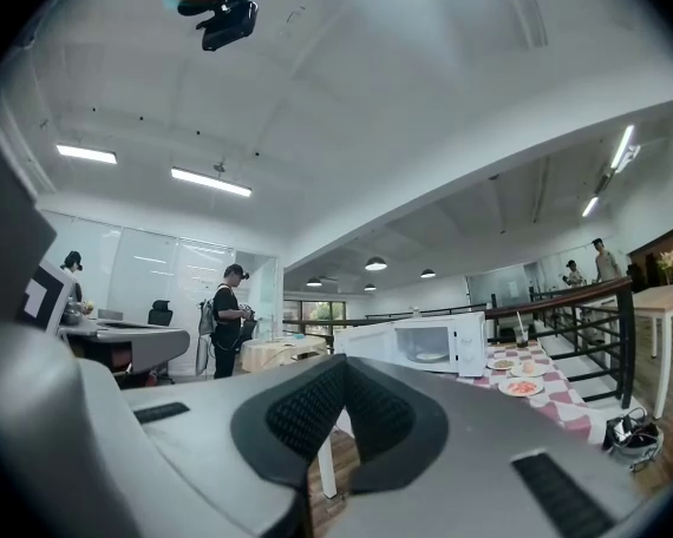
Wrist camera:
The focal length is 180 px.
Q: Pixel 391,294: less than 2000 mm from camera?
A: no
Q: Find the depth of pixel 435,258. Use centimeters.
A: about 480.8 cm
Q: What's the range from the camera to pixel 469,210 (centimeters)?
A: about 308.2 cm
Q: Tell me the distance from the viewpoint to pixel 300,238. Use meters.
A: about 3.477 m
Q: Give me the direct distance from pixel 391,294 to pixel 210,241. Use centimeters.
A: about 483.9 cm
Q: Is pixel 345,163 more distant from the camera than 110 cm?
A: yes
